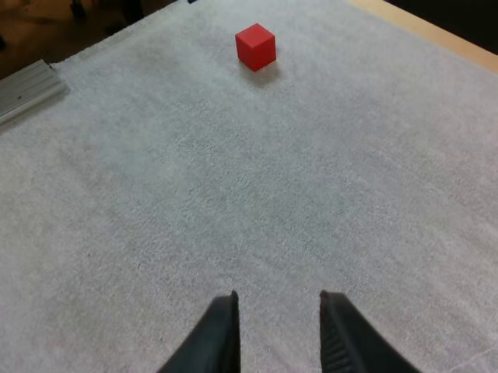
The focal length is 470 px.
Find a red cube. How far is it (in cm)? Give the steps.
Position in the image: (256, 47)
Edges: (246, 28), (267, 65)
Size in pixels = √((267 - 246)² + (65 - 28)²) = 43 px
Real size ≈ 5.7 cm
Depth = focal length × real size / size in pixels = 470 × 5.7 / 43 = 62.3 cm
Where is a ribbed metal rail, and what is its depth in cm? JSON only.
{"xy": [26, 88], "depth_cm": 65.3}
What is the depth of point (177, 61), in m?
0.689
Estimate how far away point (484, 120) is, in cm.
56.3
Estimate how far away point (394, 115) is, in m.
0.582
